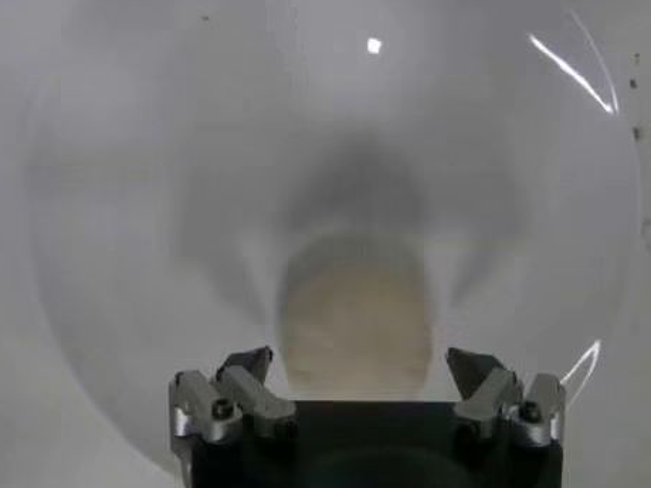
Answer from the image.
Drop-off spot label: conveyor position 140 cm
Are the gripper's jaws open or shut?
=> Open
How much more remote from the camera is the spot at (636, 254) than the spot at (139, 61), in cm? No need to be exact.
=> 4
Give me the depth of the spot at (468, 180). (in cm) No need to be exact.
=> 26
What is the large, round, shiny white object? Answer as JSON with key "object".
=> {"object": "plate"}
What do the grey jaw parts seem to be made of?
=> They seem to be made of metal.
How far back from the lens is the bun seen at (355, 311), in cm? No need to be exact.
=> 26
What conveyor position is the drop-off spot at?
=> The drop-off spot is at conveyor position 140 cm.
